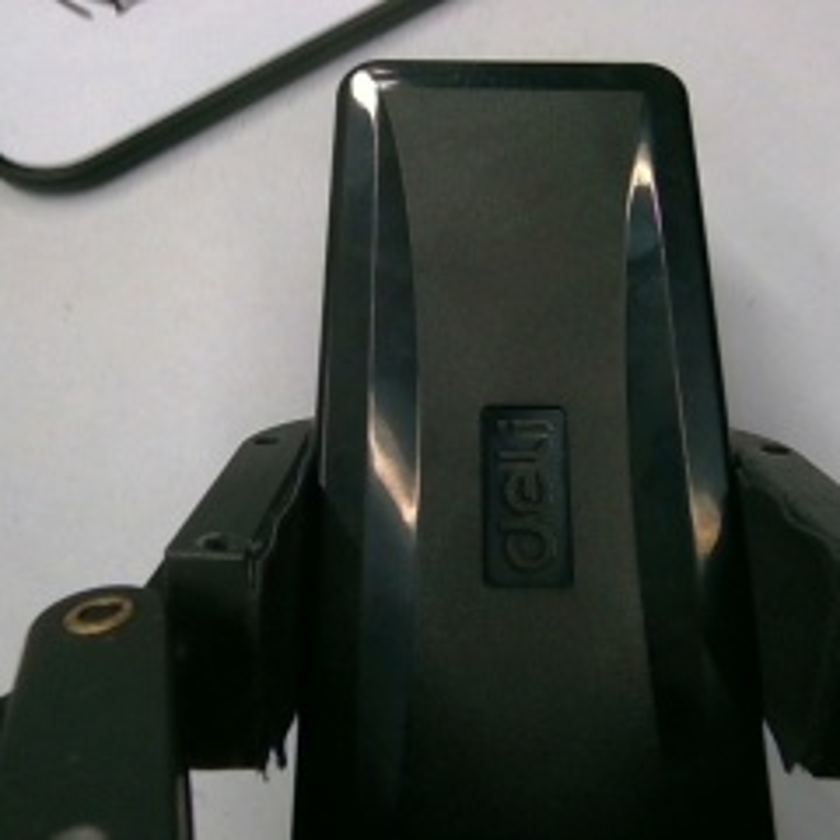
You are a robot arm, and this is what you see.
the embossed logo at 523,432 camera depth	3.2 inches
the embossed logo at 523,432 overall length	0.7 inches
